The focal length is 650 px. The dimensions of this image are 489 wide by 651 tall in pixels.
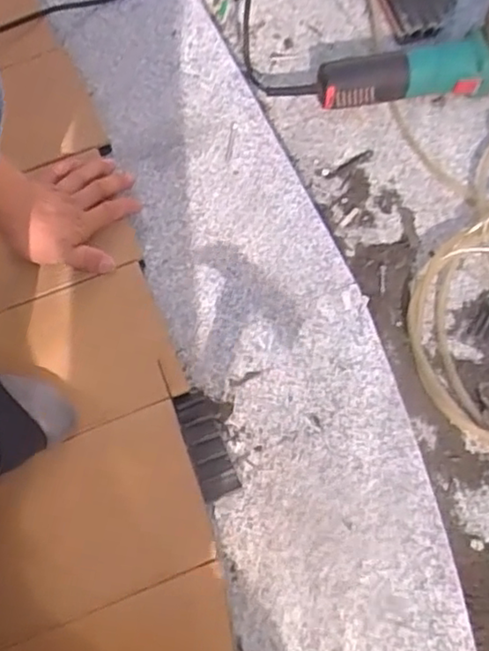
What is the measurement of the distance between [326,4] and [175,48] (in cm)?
26.9

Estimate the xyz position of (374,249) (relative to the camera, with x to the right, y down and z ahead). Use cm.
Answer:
(15.4, -9.0, 79.7)

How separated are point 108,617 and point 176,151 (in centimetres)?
49.9

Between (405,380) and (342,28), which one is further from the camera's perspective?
(342,28)

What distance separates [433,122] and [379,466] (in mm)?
488

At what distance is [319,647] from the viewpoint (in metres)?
0.555

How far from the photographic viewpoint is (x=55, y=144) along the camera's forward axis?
718 mm

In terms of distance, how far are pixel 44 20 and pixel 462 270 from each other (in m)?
0.593

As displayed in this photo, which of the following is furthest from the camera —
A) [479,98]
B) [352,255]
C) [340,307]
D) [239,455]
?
[479,98]

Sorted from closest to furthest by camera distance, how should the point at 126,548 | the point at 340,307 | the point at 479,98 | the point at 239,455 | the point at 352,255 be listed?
the point at 126,548 < the point at 239,455 < the point at 340,307 < the point at 352,255 < the point at 479,98

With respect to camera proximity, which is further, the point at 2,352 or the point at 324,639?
the point at 2,352

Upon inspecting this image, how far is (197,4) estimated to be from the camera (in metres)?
0.864

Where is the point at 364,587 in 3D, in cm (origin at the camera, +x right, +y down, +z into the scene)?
(10.4, 23.0, 57.3)

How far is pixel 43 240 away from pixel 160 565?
317 mm

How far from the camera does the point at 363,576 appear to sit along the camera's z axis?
57.7 cm

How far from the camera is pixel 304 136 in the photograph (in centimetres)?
86.9

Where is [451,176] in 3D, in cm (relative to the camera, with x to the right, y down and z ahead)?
(25.8, -18.6, 84.8)

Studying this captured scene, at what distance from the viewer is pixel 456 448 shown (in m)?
0.696

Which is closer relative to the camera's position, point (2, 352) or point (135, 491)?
point (135, 491)

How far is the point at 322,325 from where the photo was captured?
67.4 centimetres

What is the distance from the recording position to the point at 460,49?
0.867 m

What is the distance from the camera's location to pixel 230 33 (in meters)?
0.931

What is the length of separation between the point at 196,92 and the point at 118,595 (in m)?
0.576
